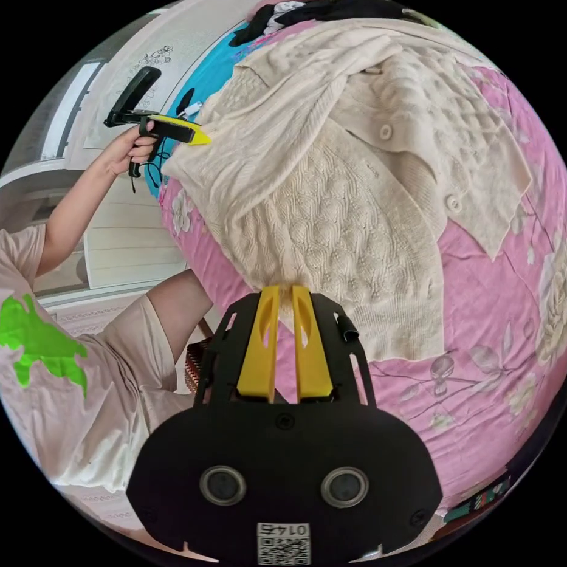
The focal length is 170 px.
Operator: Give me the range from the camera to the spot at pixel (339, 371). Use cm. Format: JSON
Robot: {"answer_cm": 6.3}
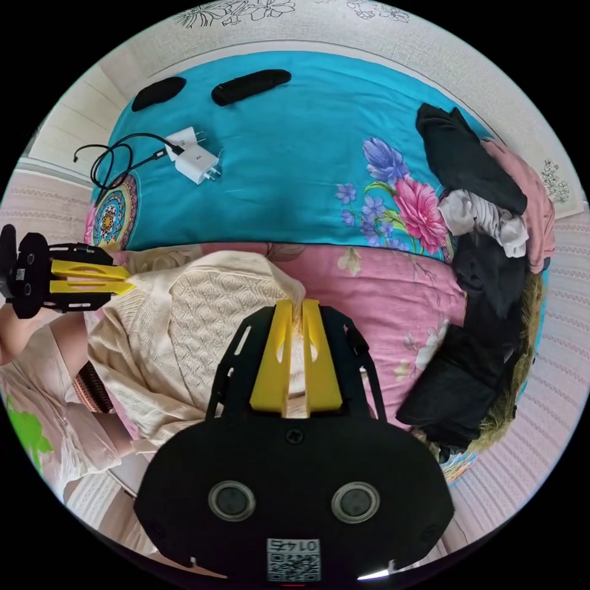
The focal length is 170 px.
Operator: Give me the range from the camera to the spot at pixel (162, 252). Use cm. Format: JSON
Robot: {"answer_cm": 25.4}
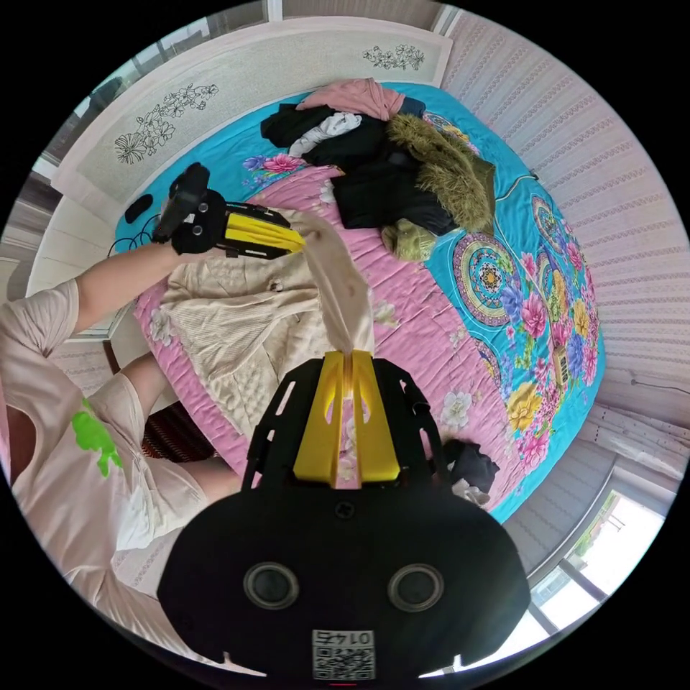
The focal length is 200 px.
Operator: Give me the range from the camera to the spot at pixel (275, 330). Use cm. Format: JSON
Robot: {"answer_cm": 52.6}
